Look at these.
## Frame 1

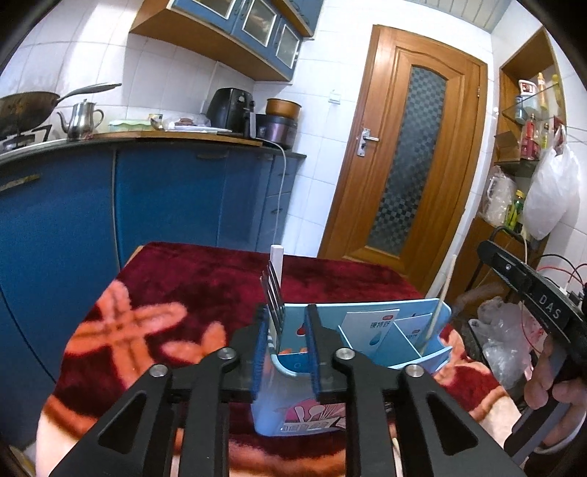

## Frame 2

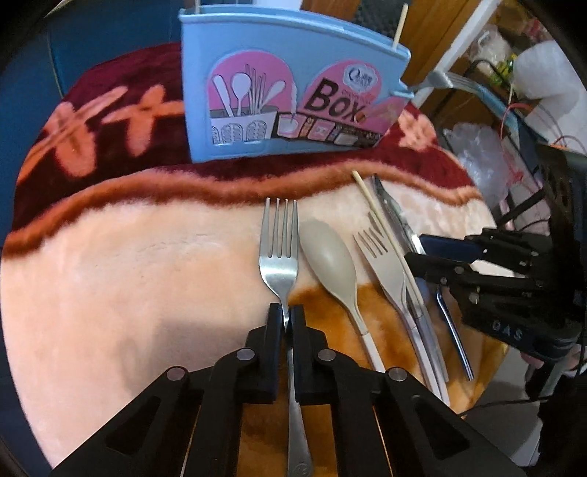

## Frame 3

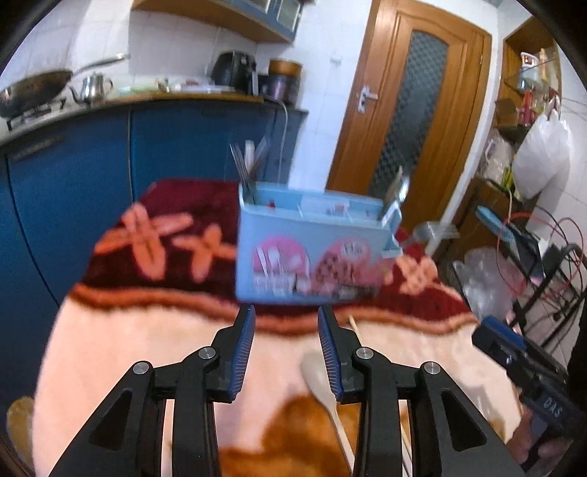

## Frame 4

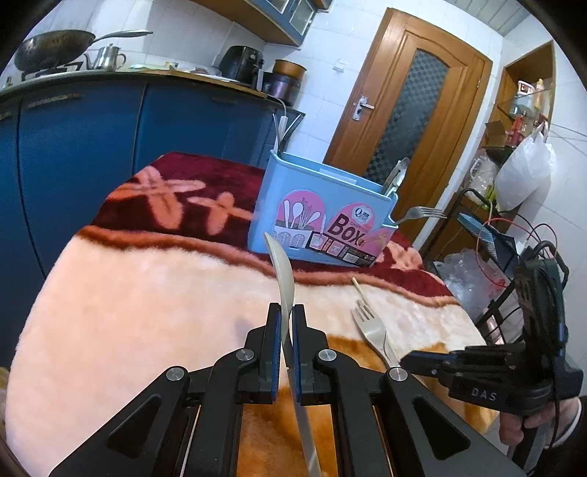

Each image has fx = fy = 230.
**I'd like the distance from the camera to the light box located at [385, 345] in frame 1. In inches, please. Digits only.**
7.7

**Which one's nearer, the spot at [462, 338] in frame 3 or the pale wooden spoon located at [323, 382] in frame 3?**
pale wooden spoon located at [323, 382] in frame 3

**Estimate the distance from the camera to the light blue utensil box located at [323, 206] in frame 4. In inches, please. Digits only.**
9.3

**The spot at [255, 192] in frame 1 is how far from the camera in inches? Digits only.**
43.3

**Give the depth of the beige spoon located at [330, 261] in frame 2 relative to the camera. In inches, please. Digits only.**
5.3

